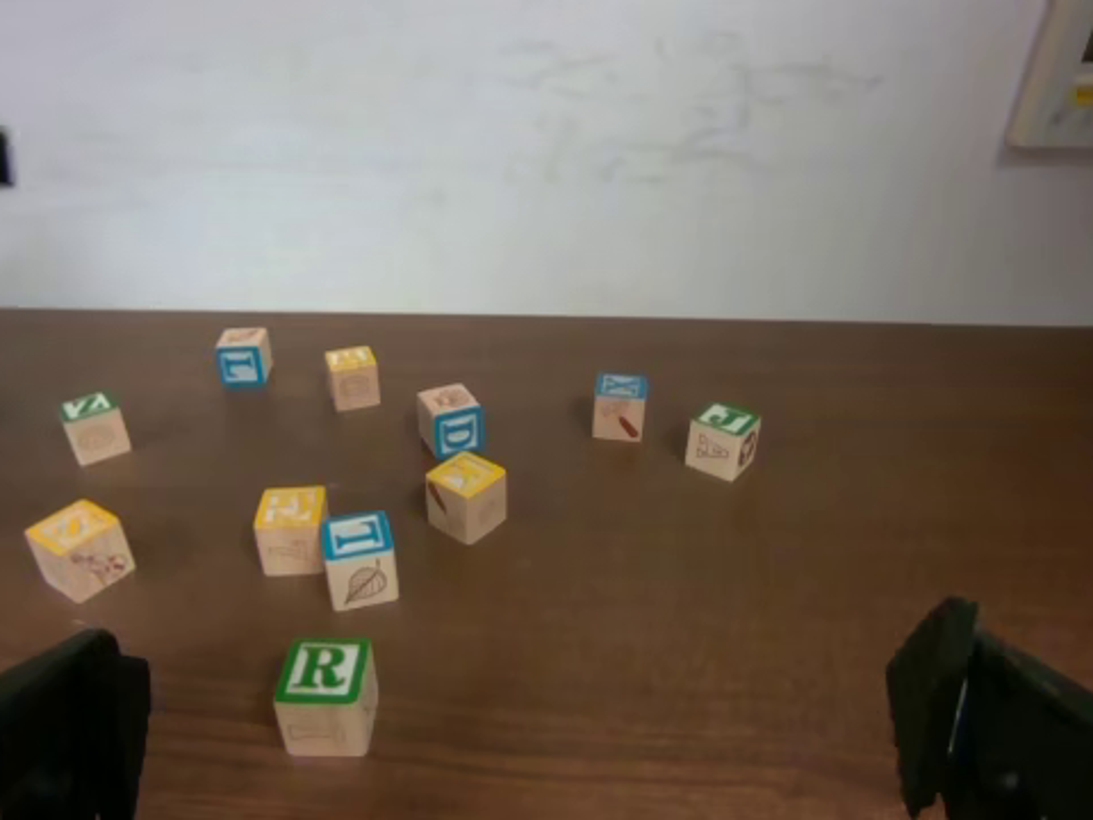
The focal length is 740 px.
- With the camera turned upside down around its lens axis, which side of the small cube @ (725, 424) would the green-bordered cube @ (92, 417) be on, right or left? Return JSON.
- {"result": "right"}
- Does moving the green-bordered cube @ (92, 417) a short way to the right in the image take it farther from the small cube @ (725, 424)? Return JSON.
- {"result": "no"}
